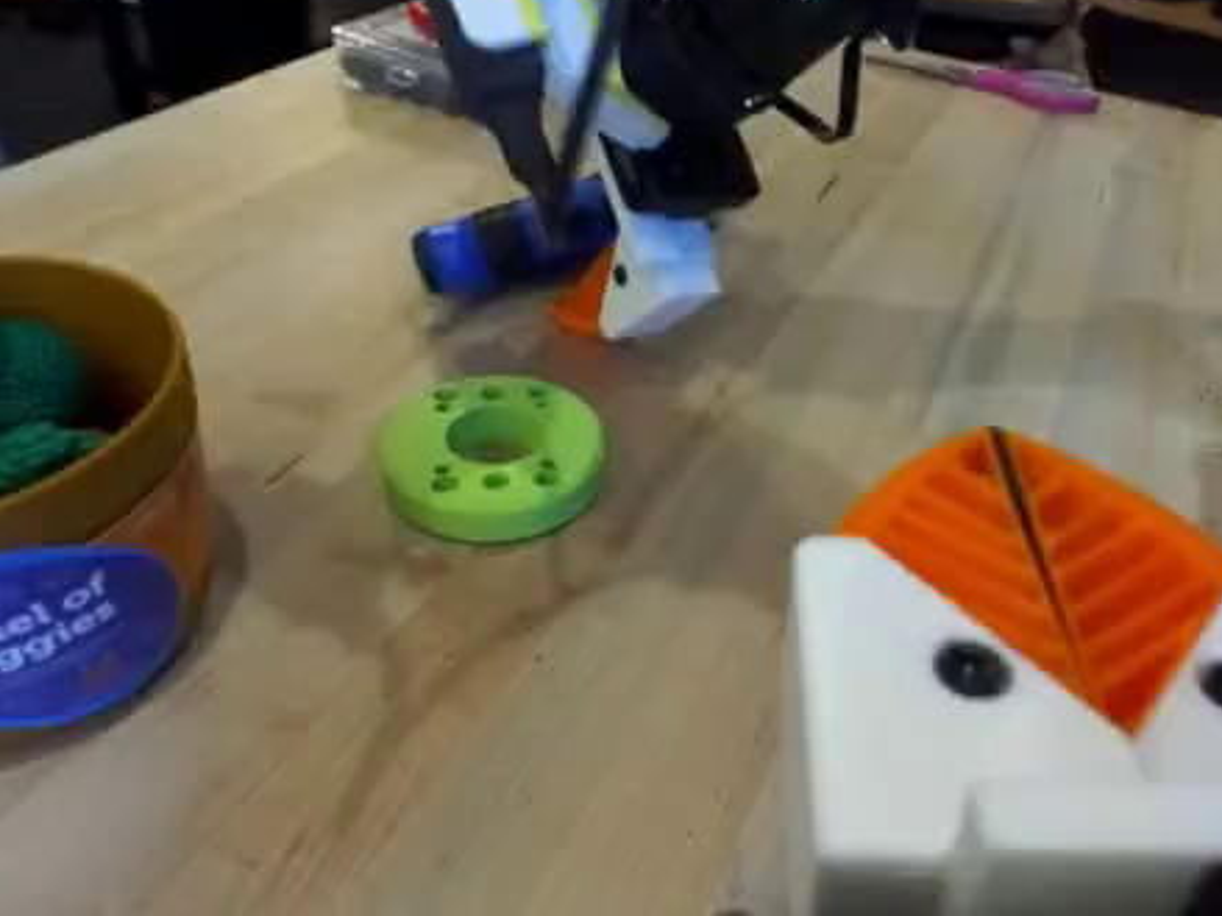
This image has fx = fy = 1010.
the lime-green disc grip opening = 0.084 meters
